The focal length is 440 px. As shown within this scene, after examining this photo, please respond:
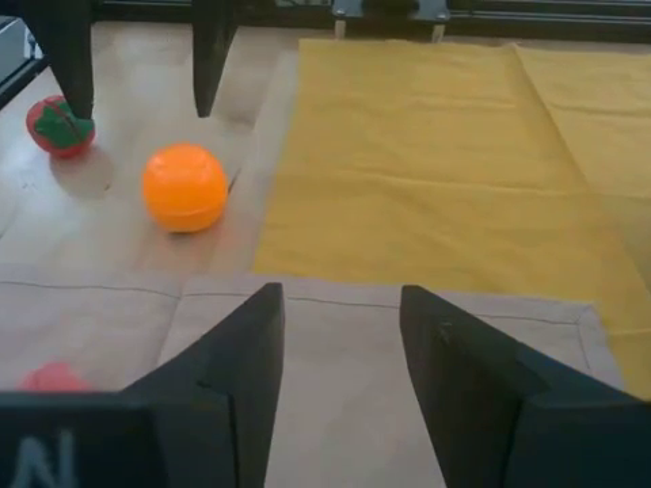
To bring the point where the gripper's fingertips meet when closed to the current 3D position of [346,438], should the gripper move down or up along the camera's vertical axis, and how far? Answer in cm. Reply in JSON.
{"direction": "down", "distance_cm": 7.0}

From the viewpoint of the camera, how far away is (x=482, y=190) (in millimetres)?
315

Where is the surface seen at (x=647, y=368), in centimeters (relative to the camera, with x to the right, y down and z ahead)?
(15.8, 6.1, 22.7)

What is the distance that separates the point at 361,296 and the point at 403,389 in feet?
0.18

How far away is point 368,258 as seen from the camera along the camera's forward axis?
26.9 centimetres

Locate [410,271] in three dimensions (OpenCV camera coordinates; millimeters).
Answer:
(49, 16, 263)

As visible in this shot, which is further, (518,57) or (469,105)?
(518,57)

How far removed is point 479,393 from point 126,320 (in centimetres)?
21.1

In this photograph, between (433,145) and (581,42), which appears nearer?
(433,145)

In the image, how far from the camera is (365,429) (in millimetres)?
203

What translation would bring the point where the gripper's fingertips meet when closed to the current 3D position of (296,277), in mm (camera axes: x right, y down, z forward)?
(-20, 1, 146)

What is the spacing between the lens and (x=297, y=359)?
222 mm

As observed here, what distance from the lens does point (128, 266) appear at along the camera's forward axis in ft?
0.84

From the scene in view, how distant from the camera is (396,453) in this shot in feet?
0.65

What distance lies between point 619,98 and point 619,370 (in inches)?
11.33

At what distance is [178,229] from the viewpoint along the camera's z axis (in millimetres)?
264

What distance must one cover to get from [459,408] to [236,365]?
0.04 meters

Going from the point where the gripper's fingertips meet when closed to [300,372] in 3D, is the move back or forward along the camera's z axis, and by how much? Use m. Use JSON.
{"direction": "forward", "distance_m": 0.109}

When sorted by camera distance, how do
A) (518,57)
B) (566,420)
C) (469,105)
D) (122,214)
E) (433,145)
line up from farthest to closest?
(518,57) > (469,105) > (433,145) > (122,214) > (566,420)

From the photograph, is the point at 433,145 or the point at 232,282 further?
the point at 433,145

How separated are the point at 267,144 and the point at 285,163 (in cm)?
2.9

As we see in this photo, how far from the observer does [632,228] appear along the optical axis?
294 mm

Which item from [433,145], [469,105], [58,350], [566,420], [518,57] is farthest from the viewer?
[518,57]

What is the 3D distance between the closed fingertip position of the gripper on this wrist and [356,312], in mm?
133

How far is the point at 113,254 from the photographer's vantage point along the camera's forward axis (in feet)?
0.86

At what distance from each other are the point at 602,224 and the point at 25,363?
35.0 centimetres

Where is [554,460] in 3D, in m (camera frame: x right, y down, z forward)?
(0.028, 0.026, 0.056)
